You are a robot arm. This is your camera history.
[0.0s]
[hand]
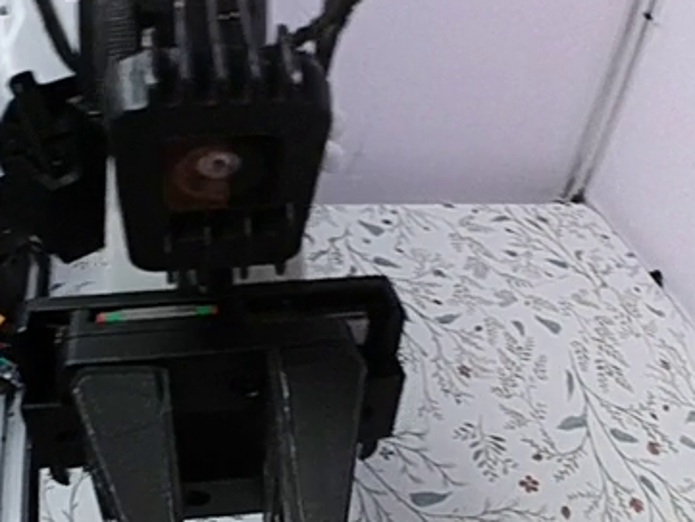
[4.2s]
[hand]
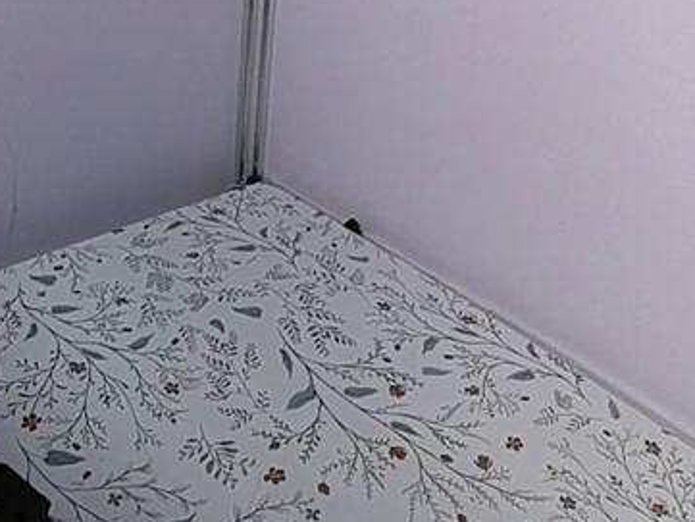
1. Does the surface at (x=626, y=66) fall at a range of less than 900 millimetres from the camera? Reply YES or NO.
YES.
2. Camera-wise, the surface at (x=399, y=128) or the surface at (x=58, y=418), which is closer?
The surface at (x=58, y=418).
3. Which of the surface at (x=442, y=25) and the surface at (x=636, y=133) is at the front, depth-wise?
The surface at (x=636, y=133).
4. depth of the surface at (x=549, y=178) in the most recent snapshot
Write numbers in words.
Six hundred thirty-nine millimetres.
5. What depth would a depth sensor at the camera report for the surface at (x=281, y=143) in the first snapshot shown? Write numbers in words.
One hundred three millimetres.
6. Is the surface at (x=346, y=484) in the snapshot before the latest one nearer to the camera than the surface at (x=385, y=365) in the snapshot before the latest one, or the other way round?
The surface at (x=346, y=484) in the snapshot before the latest one.
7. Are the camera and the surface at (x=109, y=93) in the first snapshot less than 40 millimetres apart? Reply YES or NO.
NO.
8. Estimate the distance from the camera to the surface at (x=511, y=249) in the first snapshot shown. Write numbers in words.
Seven hundred sixty-nine millimetres.
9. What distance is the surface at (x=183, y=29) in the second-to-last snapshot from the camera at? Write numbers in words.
Ninety-three millimetres.
